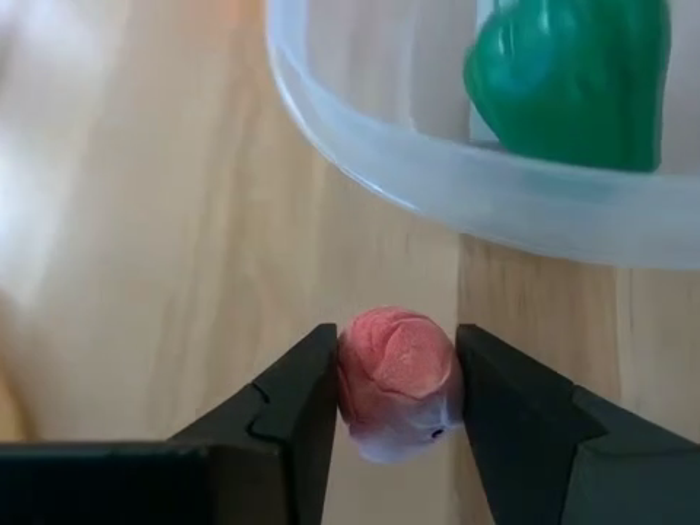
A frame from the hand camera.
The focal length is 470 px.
i need the depth for the surface at (12, 89)
No need to be exact. Answer: The camera is 0.18 meters from the surface at (12, 89).
Less than 0.2 meters between the lens and the surface at (148, 129)? Answer: Yes.
Need to know the nearer one: the surface at (401, 67) or the surface at (419, 492). Answer: That would be the surface at (419, 492).
how far is it the surface at (12, 89) to the surface at (148, 129)
No need to be exact. Answer: Best guess: 0.06 meters.
